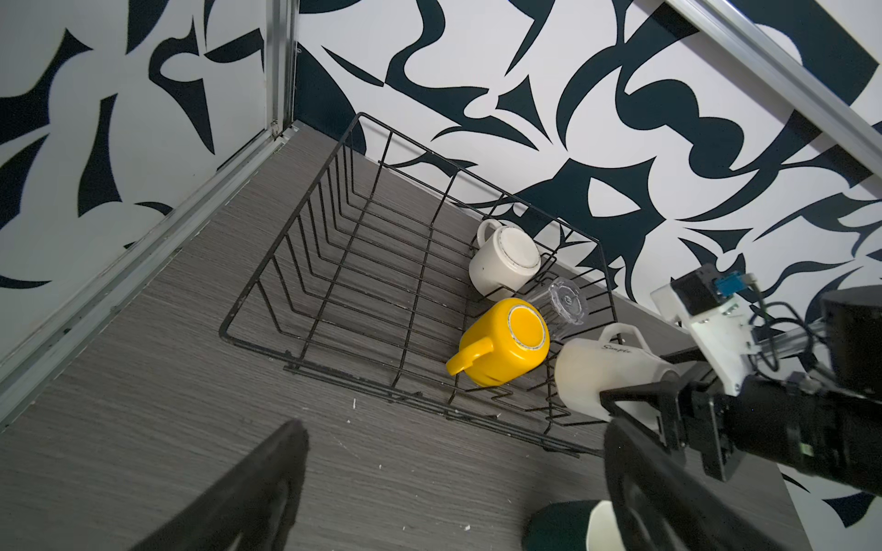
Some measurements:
**Question:** hmm, the dish rack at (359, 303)... left of my hand or right?
**Answer:** Left, no doubt.

**Question:** Robot, is the white mug at (506, 261) under 20 centimeters from your finger tips? Return a boolean.
**Answer:** False

**Question:** side-to-side offset of the yellow mug at (503, 345) from fingertips
Roughly is fine.
**Answer:** Should be 6 centimeters to the right.

**Question:** How much reach is still needed along the approach axis to get level with the yellow mug at (503, 345)? Roughly is fine.
**Answer:** I'd say 19 centimeters.

**Question:** Is the dish rack still farther away than 43 centimeters along the line the tool tip is pointing? Return a boolean.
**Answer:** False

